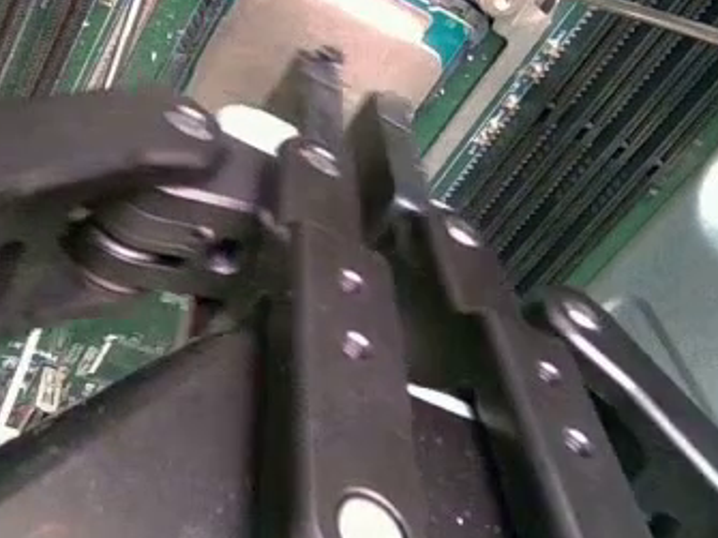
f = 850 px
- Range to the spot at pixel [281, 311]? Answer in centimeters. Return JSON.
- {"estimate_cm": 8.5}
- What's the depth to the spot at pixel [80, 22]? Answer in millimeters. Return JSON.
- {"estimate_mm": 155}
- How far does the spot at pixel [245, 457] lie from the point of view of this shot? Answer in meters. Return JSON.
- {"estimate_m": 0.072}
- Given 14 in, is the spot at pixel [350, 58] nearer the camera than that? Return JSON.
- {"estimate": true}
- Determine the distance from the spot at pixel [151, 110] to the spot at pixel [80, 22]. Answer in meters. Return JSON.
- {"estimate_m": 0.063}
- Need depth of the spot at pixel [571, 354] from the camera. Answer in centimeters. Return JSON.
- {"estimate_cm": 10.8}
